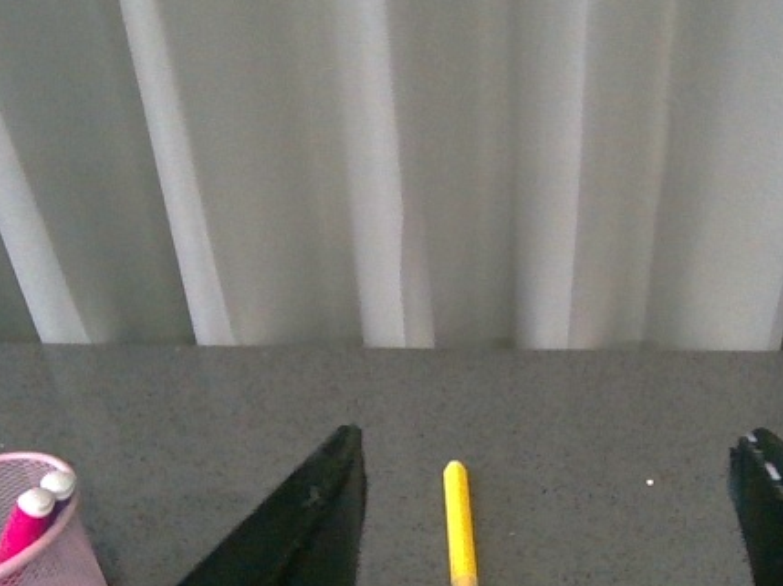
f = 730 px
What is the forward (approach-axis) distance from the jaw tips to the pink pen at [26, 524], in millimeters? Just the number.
152
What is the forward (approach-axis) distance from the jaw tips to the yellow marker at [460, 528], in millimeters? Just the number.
244
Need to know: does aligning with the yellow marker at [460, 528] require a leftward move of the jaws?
yes
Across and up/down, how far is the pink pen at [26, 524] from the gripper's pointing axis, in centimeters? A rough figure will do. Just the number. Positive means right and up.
-21, -19
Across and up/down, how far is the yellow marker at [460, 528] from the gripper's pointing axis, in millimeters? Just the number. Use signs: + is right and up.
-20, -291
